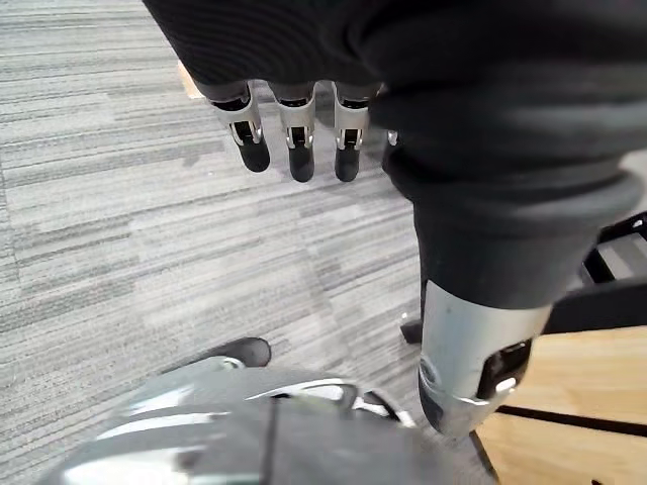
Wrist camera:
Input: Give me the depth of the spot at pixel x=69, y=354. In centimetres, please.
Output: 51 cm
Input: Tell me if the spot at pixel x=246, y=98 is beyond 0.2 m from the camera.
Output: no
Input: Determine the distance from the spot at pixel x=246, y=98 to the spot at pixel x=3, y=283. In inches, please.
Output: 26 in
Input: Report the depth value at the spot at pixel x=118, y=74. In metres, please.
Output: 0.71 m
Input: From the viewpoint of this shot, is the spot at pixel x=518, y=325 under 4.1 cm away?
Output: no
